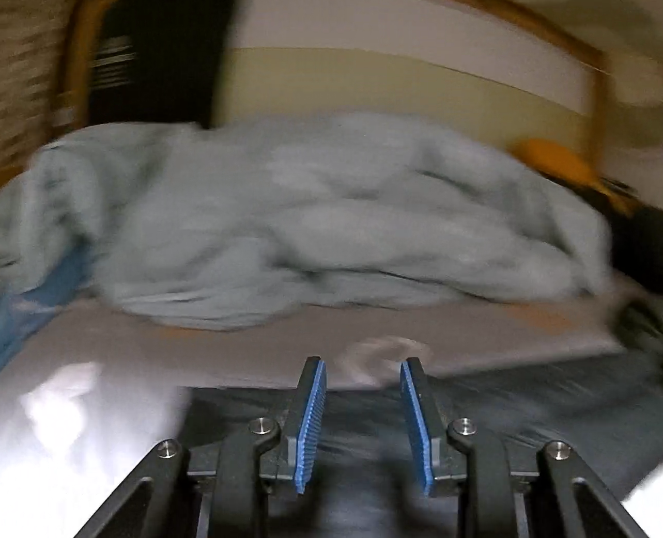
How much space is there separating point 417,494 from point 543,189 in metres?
0.808

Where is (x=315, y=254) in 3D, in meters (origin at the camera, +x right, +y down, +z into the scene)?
(-0.025, -0.023, 0.489)

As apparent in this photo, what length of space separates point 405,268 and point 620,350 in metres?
0.426

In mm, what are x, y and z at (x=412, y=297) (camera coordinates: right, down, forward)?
(134, 47, 514)

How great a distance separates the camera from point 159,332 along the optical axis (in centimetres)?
39.2

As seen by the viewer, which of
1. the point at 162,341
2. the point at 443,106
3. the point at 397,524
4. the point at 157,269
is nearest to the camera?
the point at 397,524

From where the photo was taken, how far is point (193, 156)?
0.562 m

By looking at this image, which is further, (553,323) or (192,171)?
(192,171)

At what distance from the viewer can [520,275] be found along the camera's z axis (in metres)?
0.505

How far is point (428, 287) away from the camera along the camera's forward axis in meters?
0.520

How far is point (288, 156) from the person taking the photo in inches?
21.41

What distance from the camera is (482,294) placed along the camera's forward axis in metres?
0.520

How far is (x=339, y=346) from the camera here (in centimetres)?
41.2

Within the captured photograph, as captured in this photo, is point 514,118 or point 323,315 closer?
point 323,315

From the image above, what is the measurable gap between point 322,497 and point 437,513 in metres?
0.088

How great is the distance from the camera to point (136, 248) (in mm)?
472

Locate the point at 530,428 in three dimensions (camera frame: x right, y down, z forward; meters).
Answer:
(0.201, 0.163, 0.248)

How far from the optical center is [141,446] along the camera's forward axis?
22.1cm

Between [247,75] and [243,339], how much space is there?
2.677ft

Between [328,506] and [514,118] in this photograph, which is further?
[514,118]

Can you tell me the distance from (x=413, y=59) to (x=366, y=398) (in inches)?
39.76

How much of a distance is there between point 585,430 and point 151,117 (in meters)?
1.163

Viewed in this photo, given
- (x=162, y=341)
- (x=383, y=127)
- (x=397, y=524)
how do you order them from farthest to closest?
1. (x=383, y=127)
2. (x=162, y=341)
3. (x=397, y=524)
